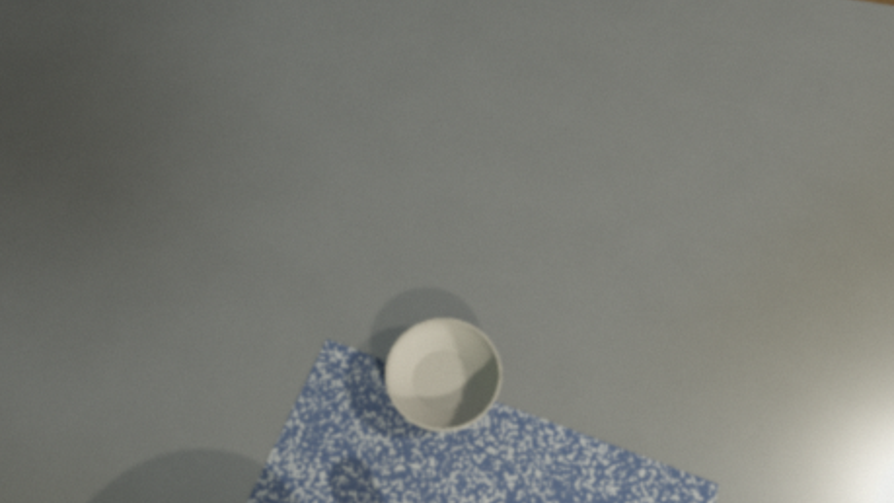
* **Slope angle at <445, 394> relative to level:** 0 degrees
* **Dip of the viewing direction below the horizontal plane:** 63 degrees
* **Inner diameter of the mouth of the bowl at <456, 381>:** 0.096 m
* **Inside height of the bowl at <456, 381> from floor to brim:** 0.022 m
